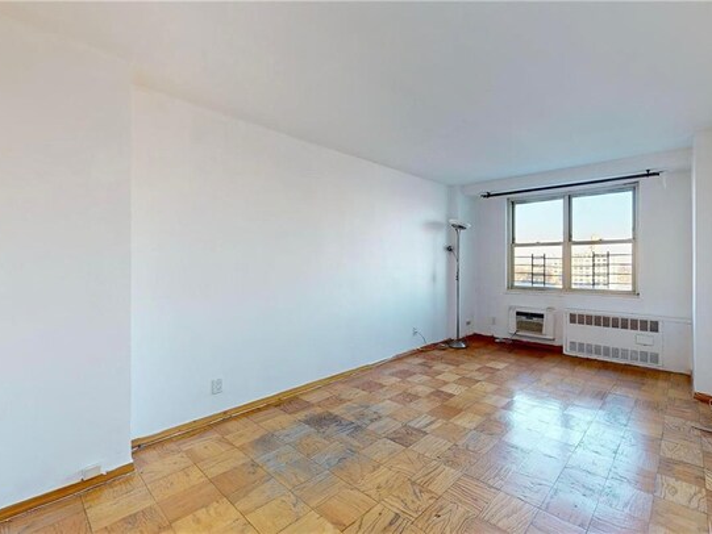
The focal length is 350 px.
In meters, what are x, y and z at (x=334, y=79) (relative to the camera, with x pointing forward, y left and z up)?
(2.27, 0.13, 1.20)

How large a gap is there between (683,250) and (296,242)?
14.1 ft

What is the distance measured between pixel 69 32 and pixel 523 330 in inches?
215

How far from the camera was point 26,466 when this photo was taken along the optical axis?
6.22 ft

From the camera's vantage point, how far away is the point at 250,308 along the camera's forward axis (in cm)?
306

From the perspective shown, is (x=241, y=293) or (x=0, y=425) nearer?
(x=0, y=425)

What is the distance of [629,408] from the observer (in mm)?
2843

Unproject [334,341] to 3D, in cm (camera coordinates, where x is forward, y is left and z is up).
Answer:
(374, 21, -79)

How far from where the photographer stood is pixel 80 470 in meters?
2.03

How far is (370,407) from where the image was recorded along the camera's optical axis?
3.03m

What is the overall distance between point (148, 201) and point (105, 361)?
41.7 inches

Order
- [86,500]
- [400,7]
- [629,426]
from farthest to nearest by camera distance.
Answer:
[629,426], [86,500], [400,7]

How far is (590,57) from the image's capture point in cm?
189

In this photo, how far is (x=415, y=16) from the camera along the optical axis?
1.64 m

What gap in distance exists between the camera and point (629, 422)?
259cm

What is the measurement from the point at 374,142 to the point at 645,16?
7.30 feet

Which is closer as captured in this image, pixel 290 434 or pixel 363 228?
pixel 290 434

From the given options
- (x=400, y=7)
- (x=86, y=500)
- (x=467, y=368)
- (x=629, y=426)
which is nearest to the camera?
(x=400, y=7)

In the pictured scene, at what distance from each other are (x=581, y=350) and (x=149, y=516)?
468cm

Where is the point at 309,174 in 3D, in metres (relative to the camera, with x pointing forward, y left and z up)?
(3.50, 0.44, 0.91)

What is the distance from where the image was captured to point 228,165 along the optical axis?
9.57 feet

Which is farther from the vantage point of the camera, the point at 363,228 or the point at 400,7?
the point at 363,228

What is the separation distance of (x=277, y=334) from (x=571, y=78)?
2964mm
